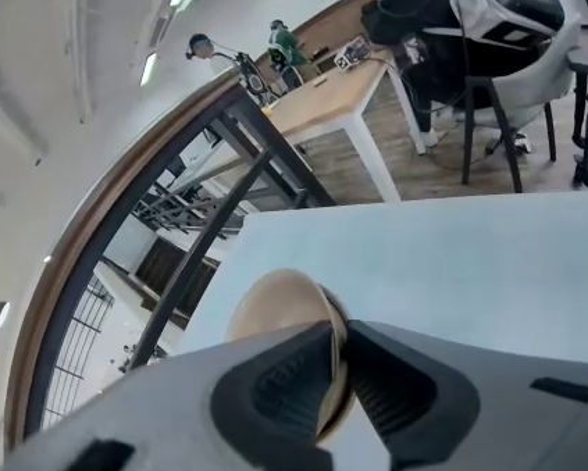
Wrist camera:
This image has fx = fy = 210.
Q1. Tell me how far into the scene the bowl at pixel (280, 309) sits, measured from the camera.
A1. 14.7 cm

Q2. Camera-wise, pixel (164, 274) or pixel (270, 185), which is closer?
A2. pixel (270, 185)

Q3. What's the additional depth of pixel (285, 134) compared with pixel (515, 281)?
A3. 62.4 cm

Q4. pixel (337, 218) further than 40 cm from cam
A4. no

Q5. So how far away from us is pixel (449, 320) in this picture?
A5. 11.8 cm

